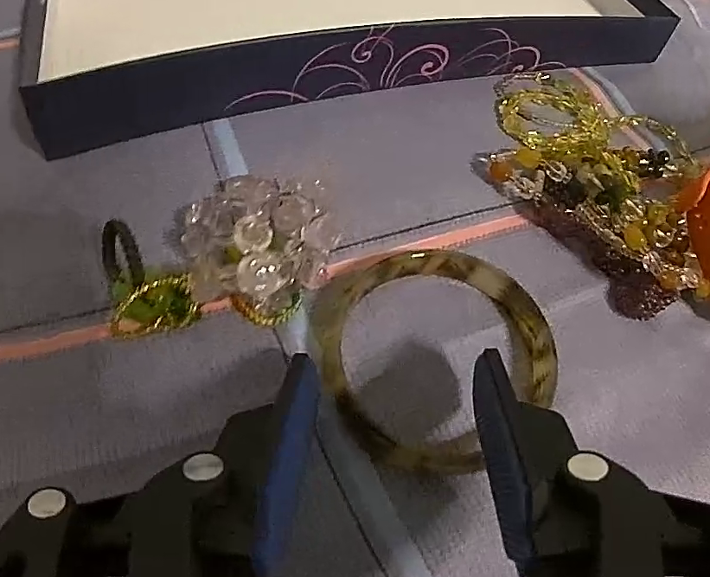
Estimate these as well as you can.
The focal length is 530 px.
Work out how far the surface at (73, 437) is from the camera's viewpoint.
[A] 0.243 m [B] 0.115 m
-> [B]
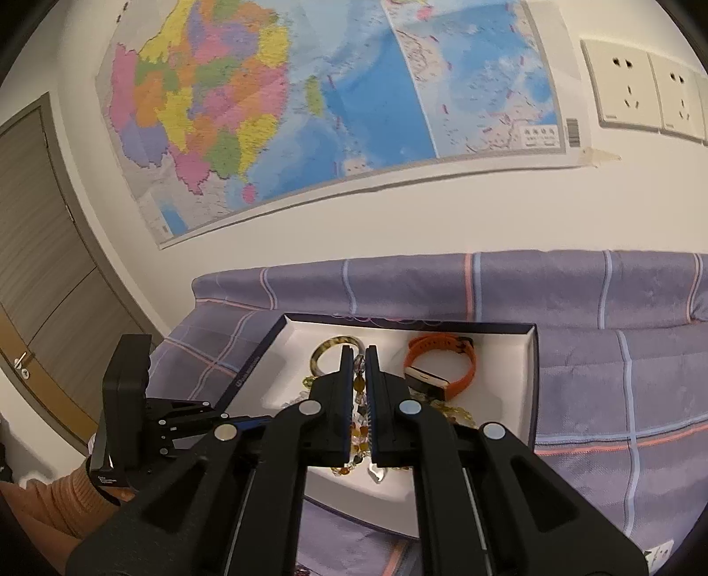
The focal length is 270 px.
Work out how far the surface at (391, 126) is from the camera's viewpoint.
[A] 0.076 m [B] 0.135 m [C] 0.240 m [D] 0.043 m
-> [C]
